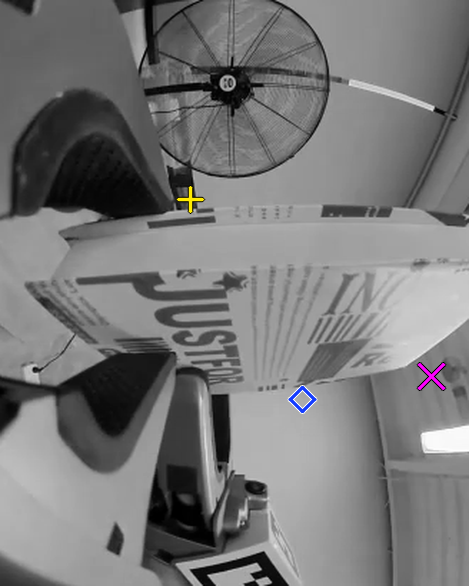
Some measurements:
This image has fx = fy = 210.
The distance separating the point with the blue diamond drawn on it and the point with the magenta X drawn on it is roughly 1.39 metres.
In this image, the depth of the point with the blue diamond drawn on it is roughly 2.26 metres.
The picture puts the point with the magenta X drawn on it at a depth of 1.42 metres.
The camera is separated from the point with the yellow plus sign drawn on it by 1.70 metres.
